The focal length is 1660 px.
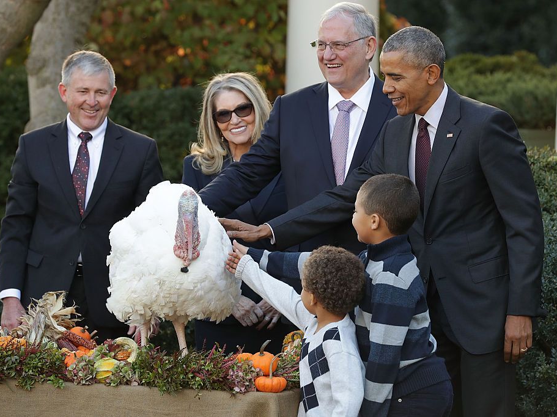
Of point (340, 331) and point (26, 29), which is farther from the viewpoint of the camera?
point (26, 29)

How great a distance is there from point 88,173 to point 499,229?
8.30 feet

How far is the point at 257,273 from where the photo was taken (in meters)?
6.85

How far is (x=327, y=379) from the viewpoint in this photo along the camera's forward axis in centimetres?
621

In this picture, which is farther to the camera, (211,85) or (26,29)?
(26,29)

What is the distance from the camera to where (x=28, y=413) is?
675 centimetres

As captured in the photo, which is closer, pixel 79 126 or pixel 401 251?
pixel 401 251

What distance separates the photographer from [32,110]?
14.1 m

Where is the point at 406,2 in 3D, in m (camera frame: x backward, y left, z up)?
(-38.70, -2.99, 4.80)

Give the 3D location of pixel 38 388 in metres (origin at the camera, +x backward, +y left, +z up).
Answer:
(-6.72, 0.97, -0.73)

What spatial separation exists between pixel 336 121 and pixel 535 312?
1795 mm

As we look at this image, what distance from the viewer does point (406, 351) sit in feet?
20.6

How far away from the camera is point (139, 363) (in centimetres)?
666

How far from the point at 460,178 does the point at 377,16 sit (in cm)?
692

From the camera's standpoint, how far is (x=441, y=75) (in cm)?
696

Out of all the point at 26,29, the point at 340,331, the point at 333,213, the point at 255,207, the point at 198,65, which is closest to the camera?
the point at 340,331

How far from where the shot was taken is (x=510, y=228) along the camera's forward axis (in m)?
6.78

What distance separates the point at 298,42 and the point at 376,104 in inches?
238

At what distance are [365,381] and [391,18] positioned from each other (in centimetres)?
1663

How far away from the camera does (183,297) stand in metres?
6.64

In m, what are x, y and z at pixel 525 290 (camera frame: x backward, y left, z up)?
(-6.73, -1.00, -0.33)

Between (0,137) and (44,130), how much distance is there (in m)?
8.80

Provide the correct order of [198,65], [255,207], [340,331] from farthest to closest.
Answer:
[198,65]
[255,207]
[340,331]
